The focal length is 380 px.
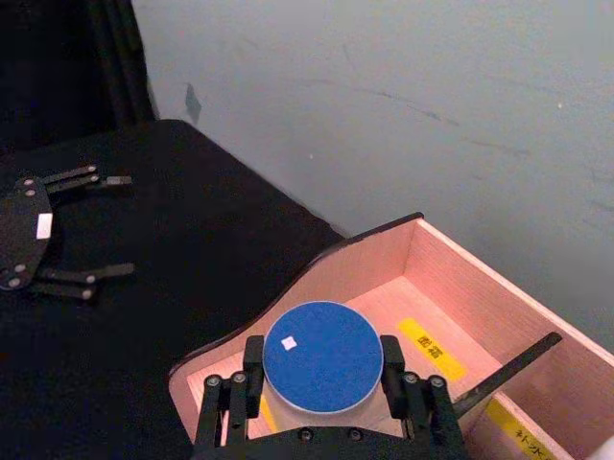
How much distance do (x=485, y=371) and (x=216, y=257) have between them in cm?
30.0

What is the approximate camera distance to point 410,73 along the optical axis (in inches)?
11.94

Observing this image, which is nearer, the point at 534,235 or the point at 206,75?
the point at 534,235

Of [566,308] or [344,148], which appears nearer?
[566,308]

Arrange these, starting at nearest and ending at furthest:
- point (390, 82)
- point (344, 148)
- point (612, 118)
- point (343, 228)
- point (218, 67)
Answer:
point (612, 118), point (390, 82), point (344, 148), point (343, 228), point (218, 67)

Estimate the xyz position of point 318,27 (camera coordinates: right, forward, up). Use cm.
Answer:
(1.3, 36.4, 19.7)

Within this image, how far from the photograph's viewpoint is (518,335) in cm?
21.3

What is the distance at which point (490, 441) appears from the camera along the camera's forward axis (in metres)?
0.184

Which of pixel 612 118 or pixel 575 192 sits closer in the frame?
pixel 612 118

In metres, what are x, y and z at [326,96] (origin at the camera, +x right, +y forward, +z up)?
(0.023, 0.395, 0.140)

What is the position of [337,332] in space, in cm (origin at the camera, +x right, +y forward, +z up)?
(1.3, 15.2, -4.1)

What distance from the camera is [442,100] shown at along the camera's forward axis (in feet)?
0.951

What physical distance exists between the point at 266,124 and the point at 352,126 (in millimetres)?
171

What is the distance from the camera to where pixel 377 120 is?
35.1 cm

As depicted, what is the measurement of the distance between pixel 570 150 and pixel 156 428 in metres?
0.344

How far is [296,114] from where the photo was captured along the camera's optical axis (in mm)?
448

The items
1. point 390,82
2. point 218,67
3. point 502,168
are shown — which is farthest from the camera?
point 218,67

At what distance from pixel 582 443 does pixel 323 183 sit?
0.336 meters

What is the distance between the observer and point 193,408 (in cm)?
24.0

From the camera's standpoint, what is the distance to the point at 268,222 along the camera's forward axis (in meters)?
0.484

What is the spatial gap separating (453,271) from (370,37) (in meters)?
0.210

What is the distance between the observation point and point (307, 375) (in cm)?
14.2

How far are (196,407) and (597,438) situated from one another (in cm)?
22.5
